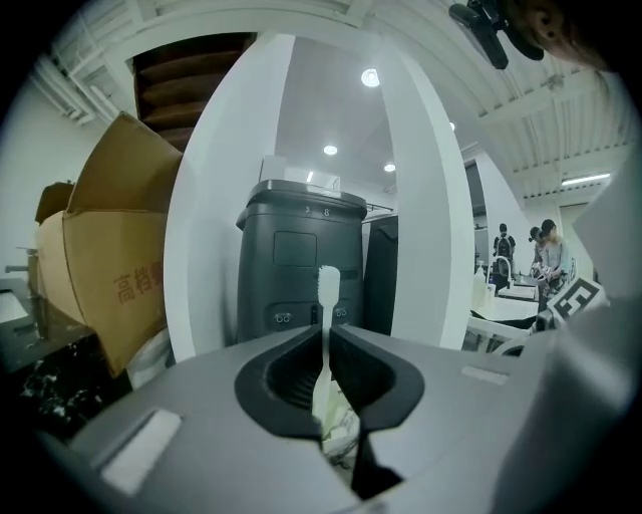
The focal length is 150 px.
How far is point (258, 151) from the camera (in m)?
1.164
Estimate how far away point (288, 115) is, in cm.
330.4
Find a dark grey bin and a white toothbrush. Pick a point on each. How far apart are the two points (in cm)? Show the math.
Dark grey bin: at (292, 252), depth ≈ 52.1 cm
White toothbrush: at (328, 286), depth ≈ 10.5 cm
Offset across the image ≈ 11.3 cm
Depth offset = 52.1 - 10.5 = 41.6 cm
Straight-line distance = √(offset across the image² + depth offset²) = √(11.3² + 41.6²) = 43.1 cm
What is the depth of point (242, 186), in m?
0.875
